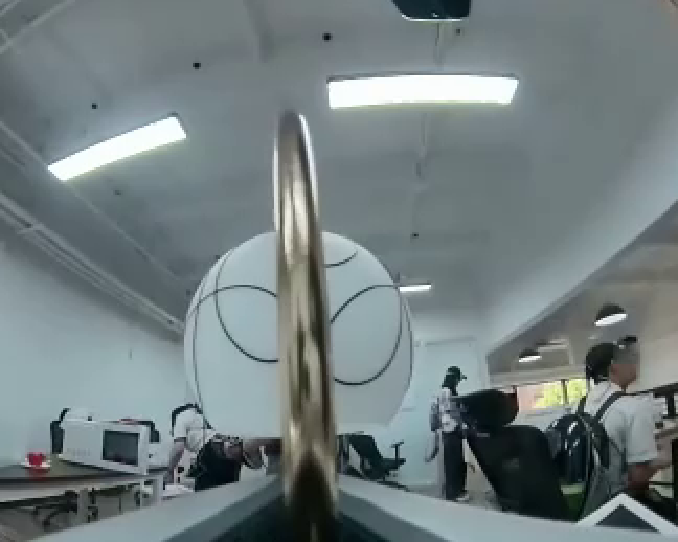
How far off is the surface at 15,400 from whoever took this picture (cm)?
The camera is 202.6 centimeters from the surface at 15,400.
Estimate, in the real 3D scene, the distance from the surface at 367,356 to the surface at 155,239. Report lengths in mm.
Close to 5046 millimeters.
